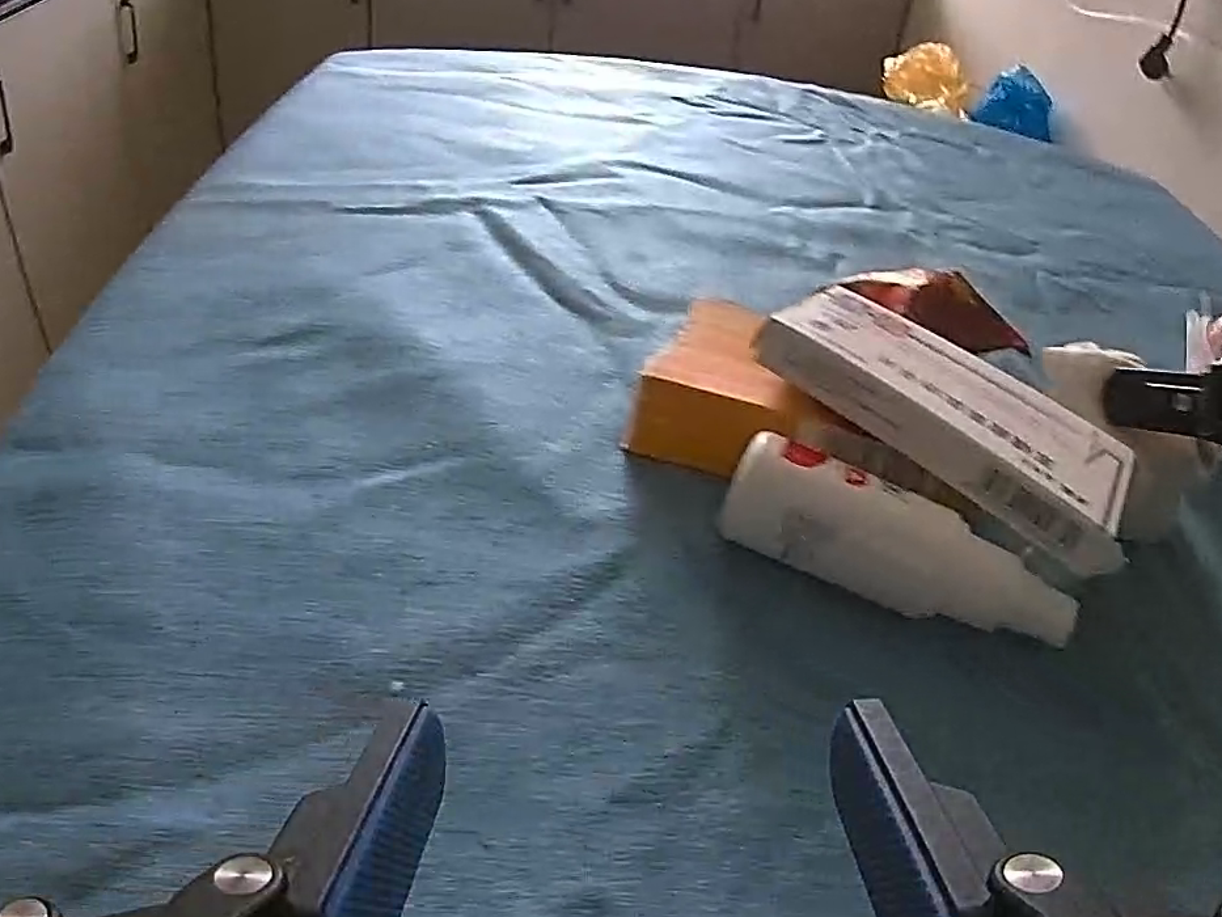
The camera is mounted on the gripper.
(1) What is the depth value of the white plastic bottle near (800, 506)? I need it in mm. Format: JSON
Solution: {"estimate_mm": 194}
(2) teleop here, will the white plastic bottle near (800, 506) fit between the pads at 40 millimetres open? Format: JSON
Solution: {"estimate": true}
